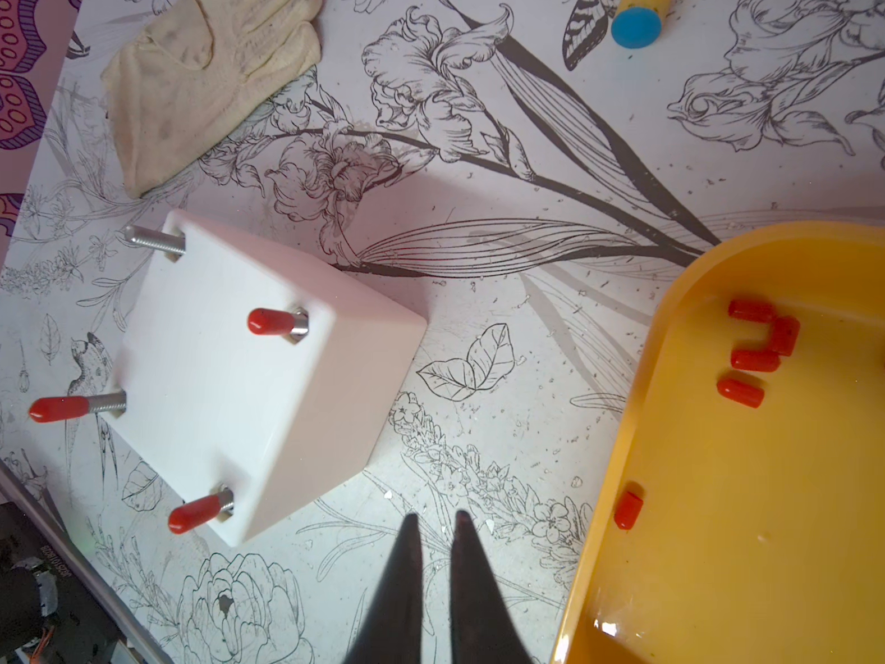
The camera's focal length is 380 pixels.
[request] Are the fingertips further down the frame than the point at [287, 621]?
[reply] no
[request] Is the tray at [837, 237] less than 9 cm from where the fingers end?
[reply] no
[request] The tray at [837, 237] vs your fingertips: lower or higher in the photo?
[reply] higher
